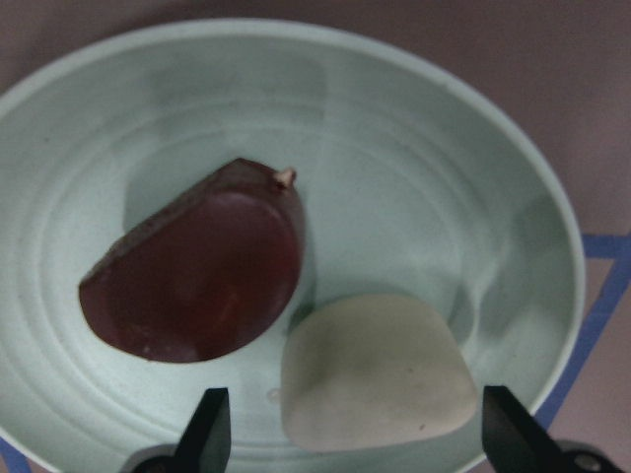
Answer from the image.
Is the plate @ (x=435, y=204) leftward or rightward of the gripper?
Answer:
Going by the photo, right.
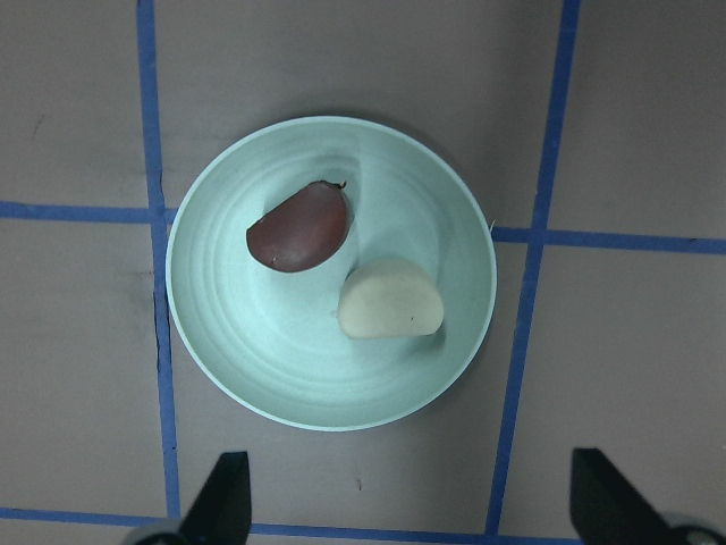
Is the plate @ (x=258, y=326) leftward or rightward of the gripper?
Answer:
Going by the photo, left.
